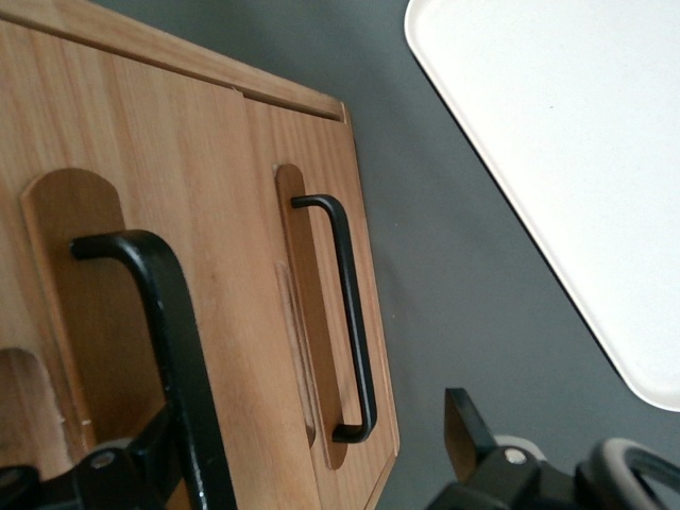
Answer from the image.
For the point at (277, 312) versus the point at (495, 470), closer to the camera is the point at (495, 470).
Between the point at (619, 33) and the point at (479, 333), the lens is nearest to the point at (619, 33).
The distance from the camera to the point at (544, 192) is 323 millimeters.
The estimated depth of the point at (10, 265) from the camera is 119 millimeters.
